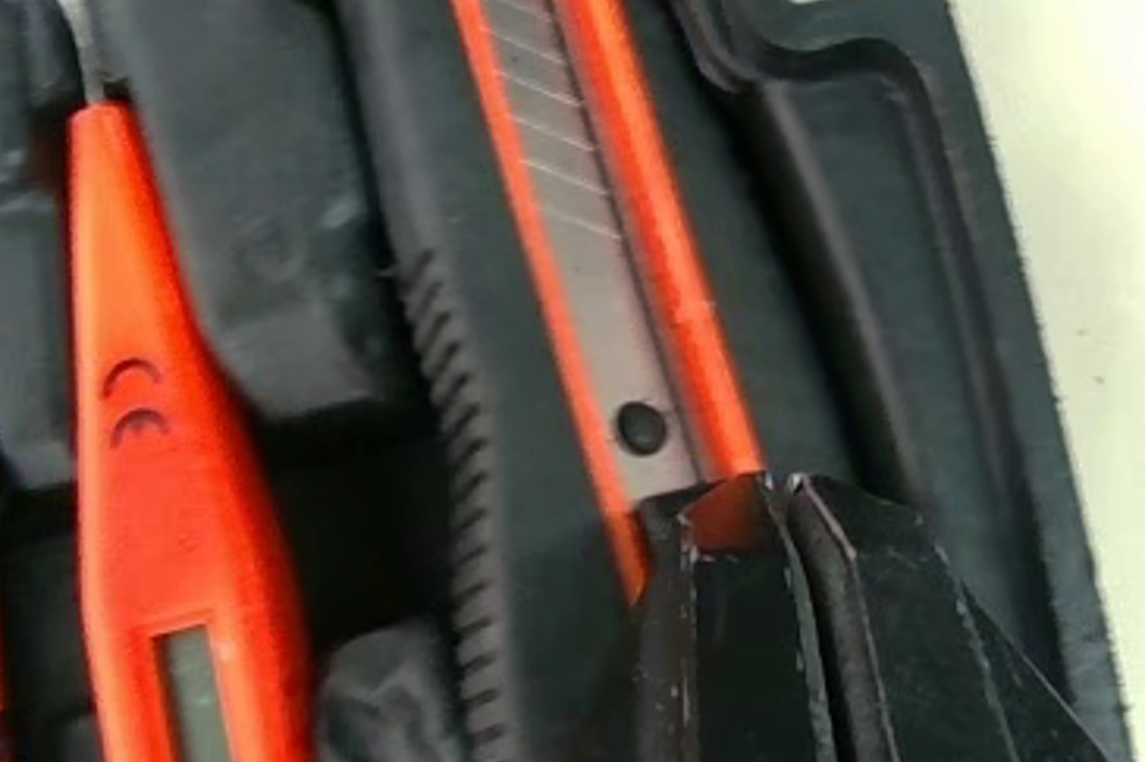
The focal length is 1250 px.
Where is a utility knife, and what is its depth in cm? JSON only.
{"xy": [528, 170], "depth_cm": 10.9}
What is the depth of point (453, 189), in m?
0.107
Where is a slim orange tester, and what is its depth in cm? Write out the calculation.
Pixel: (183, 644)
Opposite edges: (83, 588), (287, 556)
Span in the image = sqrt((287 - 83)^2 + (588 - 556)^2) = 206 px
True span: about 1.7 cm
Depth = focal length * true span / span in the image = 1250 * 1.7 / 206 = 10.3 cm
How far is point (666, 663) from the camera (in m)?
0.073
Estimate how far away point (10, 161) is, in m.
0.115
